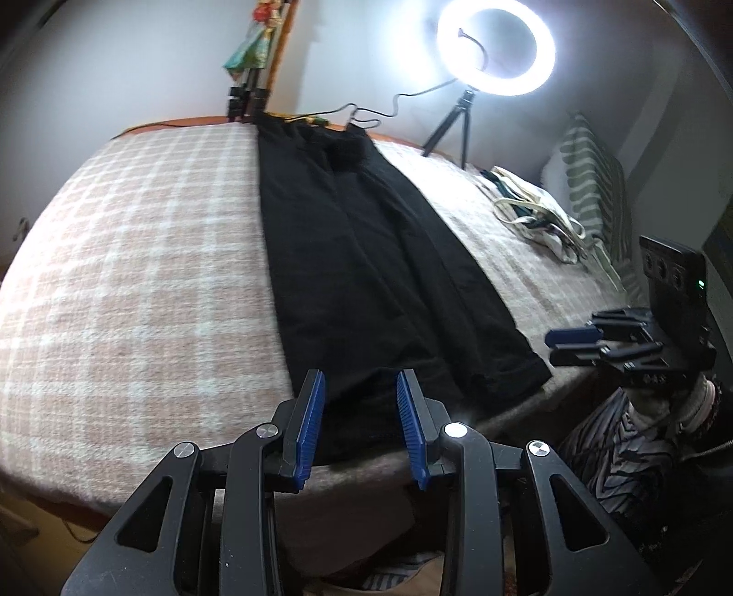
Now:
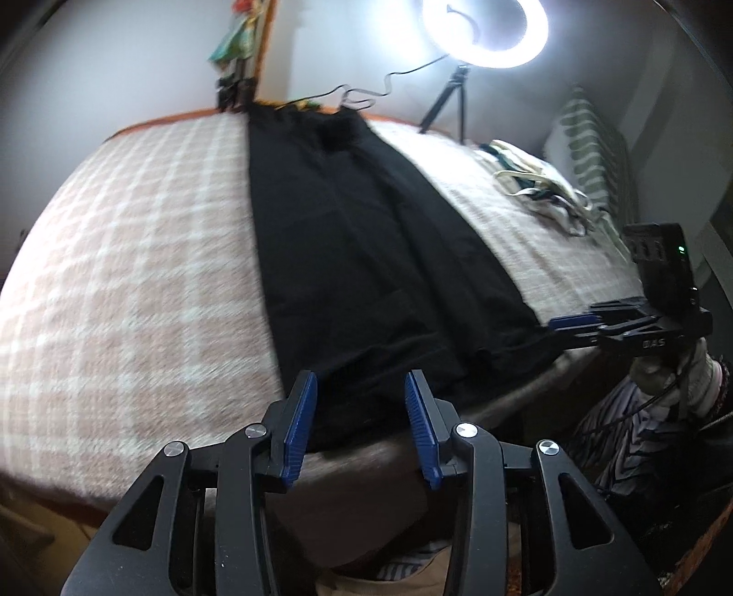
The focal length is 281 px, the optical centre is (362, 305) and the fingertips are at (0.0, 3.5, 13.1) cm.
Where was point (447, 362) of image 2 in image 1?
[446, 384]
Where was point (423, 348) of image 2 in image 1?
[425, 371]
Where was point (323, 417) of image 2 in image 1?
[333, 433]
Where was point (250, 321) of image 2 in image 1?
[263, 339]
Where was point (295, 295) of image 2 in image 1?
[306, 315]
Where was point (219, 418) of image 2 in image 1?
[232, 431]
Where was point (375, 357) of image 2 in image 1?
[382, 379]
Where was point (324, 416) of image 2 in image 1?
[333, 432]
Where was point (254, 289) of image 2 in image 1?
[266, 307]
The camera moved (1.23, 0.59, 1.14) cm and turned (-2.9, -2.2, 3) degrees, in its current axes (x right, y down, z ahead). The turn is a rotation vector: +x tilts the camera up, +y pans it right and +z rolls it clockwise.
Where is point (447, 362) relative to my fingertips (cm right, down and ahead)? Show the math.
In image 1: (446, 384)
Lens distortion: too large to triangulate
Depth by eye ≈ 15.7 cm
Right of the camera ≈ 5.0 cm
Down from the camera ≈ 3.3 cm
Offset = (right, down, depth) - fingertips = (5.0, 3.3, 15.7) - (0.0, 3.5, 13.1) = (5.0, -0.2, 2.6) cm
Is that point where the fingertips would close? no
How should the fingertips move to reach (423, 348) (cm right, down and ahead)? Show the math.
In image 1: (425, 371)
Lens distortion: small
With the camera's turn undone = (425, 371) rotated by (2.9, 2.2, -3) degrees = (439, 353)
Shift in x = 439 - 423 = 16 px
Pixels from centre = 439 - 362 = 77 px
Depth = (focal length · move right - pixels from centre · move ahead) / shift = (281 · 1.23 - 77 · 1.14) / 16 = (345.63 - 87.78) / 16 = 257.85 / 16 = 16.1 cm
Right of the camera = (x - centre x) · depth / focal length = (423 - 362) · 16.1 / 281 = 3.5 cm
Down from the camera = (y - centre y) · depth / focal length = (348 - 305) · 16.1 / 281 = 2.5 cm
Offset = (right, down, depth) - fingertips = (3.5, 2.5, 16.1) - (0.0, 3.5, 13.1) = (3.5, -1.0, 3.0) cm
Is that point where the fingertips would close? no
